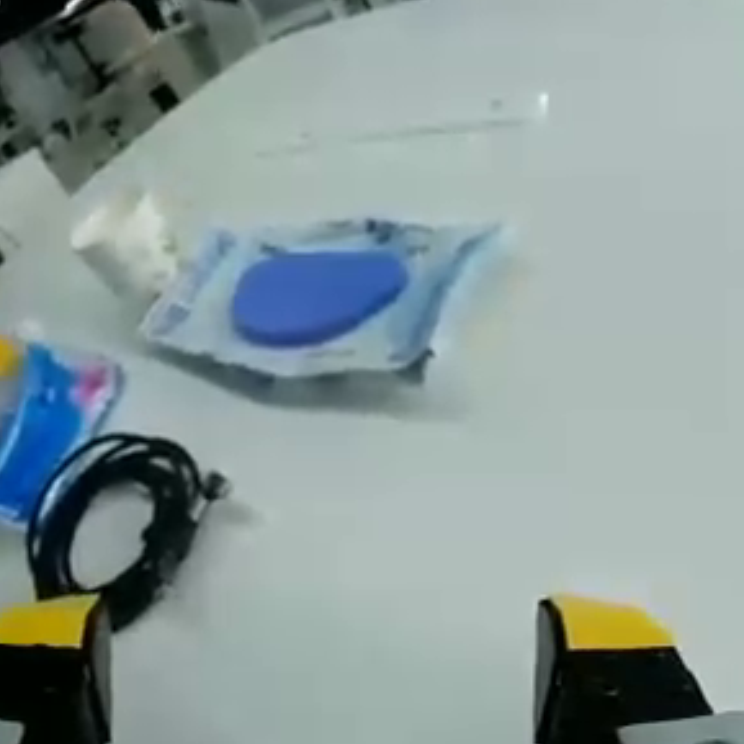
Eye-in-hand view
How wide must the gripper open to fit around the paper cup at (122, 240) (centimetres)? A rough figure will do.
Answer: ~5 centimetres.
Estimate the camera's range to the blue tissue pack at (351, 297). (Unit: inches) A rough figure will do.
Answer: ~11 inches.
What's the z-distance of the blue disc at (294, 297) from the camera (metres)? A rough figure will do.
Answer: ~0.30 metres.
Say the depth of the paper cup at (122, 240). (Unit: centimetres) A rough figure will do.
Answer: ~33 centimetres.
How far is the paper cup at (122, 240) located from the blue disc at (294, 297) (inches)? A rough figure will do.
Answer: ~5 inches.
